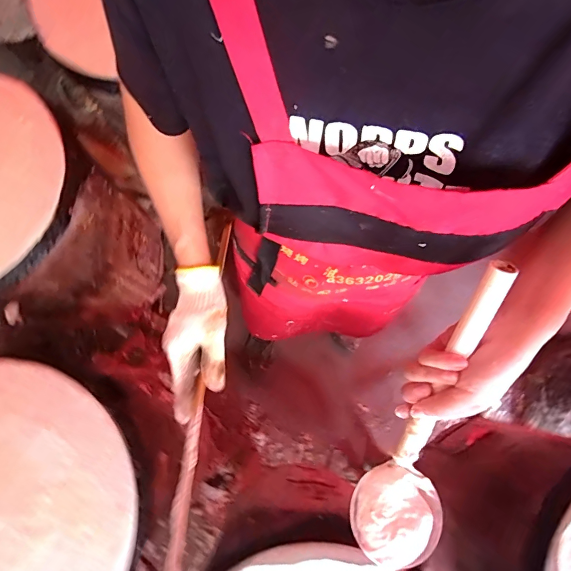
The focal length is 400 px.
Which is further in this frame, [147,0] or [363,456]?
[363,456]

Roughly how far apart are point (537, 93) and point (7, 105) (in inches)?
29.67

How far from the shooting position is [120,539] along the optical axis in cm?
47.8

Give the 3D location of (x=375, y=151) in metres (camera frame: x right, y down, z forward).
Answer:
(0.062, -0.092, 0.272)

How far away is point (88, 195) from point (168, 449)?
1.558 ft

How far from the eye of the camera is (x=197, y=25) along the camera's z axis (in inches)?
9.22

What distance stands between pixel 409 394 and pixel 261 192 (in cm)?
22.6

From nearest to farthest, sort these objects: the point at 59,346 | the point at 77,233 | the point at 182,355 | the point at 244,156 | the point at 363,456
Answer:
the point at 244,156 → the point at 182,355 → the point at 77,233 → the point at 363,456 → the point at 59,346

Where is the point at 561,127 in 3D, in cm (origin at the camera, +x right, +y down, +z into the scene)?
(14.9, -8.6, 21.5)

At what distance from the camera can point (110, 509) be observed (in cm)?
48.5

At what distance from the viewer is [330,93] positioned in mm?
245

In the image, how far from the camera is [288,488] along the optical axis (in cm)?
81.0

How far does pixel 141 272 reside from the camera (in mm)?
971

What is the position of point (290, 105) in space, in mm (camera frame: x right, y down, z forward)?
(3, -119, 261)

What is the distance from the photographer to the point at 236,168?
12.70 inches

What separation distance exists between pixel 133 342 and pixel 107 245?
0.357 metres

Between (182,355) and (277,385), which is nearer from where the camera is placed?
(182,355)

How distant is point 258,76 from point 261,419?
125.5cm

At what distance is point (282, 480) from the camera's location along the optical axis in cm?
87.0

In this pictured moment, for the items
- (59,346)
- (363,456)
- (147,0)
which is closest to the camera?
(147,0)

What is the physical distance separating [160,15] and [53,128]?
0.501 m

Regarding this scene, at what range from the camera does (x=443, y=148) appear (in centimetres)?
25.6

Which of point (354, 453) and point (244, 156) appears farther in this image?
point (354, 453)
